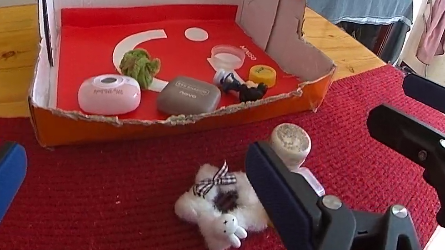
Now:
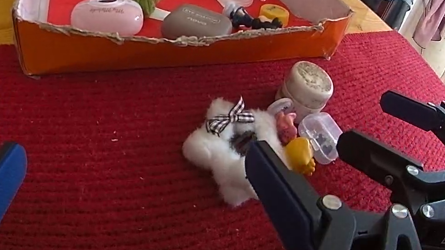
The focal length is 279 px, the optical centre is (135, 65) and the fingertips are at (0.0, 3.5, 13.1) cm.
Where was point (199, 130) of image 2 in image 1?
[187, 193]
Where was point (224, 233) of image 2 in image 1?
out of view
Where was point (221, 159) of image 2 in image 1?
[205, 216]
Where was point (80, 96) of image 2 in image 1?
[89, 165]
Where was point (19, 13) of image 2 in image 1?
[34, 100]
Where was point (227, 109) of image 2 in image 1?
[212, 174]
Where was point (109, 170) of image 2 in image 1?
[113, 226]
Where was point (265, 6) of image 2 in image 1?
[254, 68]
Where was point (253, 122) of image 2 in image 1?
[235, 183]
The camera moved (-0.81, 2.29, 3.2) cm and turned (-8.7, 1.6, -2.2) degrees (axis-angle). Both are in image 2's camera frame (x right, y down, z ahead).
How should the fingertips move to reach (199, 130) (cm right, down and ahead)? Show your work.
Match in image 1: (187, 193)
Lens distortion: too large to triangulate
Depth by eye ≈ 14.4 cm
Right of the camera ≈ 3.4 cm
Down from the camera ≈ 3.5 cm
From the fingertips = (right, down, depth) − fingertips = (3.4, 3.5, 14.4) − (0.0, 3.5, 13.1) = (3.4, 0.0, 1.3) cm
Between the fingers? maybe
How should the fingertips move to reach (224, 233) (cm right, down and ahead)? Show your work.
Match in image 1: out of view, so can't triangulate
Depth by eye ≈ 11.3 cm
Right of the camera ≈ 4.3 cm
Down from the camera ≈ 8.2 cm
From the fingertips = (right, down, depth) − fingertips = (4.3, 8.2, 11.3) − (0.0, 3.5, 13.1) = (4.3, 4.7, -1.8) cm
Between the fingers? no
